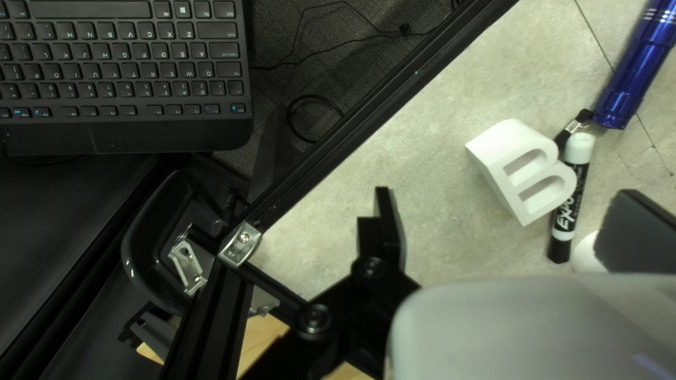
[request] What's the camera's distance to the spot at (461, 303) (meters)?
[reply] Maybe 0.076 meters.
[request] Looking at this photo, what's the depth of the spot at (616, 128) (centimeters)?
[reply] Roughly 27.0 centimeters from the viewpoint.
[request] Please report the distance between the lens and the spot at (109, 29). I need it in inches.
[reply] Its depth is about 15.2 inches.
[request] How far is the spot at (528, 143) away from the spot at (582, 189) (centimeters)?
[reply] It's about 8.7 centimeters.
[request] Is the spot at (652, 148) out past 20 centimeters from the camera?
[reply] yes
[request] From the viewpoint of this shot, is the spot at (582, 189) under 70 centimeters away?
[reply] yes
